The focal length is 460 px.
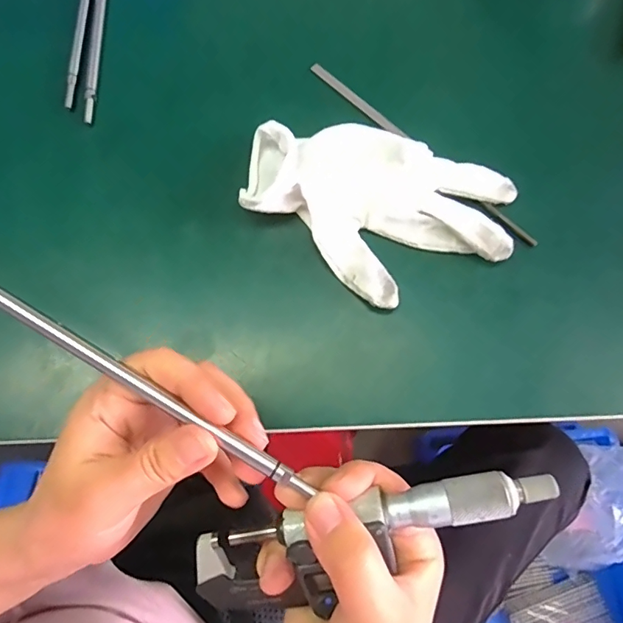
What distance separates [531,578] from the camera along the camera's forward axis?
2.527 ft

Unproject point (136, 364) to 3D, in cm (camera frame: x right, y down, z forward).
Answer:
(-7.6, 2.3, 19.9)

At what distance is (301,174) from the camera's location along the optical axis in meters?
0.287

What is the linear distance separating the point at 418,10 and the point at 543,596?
2.839 feet

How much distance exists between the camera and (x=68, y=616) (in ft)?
0.992

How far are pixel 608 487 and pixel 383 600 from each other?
63.7cm

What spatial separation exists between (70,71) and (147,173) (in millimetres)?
90

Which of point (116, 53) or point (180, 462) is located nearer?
point (180, 462)

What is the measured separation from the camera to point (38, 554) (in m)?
0.193

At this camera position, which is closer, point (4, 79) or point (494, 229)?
point (494, 229)

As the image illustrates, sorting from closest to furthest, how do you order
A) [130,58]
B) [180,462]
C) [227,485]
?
[180,462] < [227,485] < [130,58]

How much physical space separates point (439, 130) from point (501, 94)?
0.177 feet

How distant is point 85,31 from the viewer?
34.3 centimetres

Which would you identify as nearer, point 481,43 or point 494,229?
point 494,229

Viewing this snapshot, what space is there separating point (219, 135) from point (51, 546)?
294 millimetres

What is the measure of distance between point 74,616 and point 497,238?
36.5 cm

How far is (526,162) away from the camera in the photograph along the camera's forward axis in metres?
0.371

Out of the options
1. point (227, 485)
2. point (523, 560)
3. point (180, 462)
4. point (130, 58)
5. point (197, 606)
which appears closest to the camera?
point (180, 462)

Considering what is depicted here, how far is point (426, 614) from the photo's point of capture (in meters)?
0.197

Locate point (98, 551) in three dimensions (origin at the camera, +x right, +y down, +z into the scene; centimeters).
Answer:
(-9.0, 10.2, 19.4)

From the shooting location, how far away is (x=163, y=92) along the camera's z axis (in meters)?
0.364

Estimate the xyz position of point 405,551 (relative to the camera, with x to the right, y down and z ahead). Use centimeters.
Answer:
(4.2, 10.8, 20.6)

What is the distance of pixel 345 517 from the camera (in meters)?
0.179
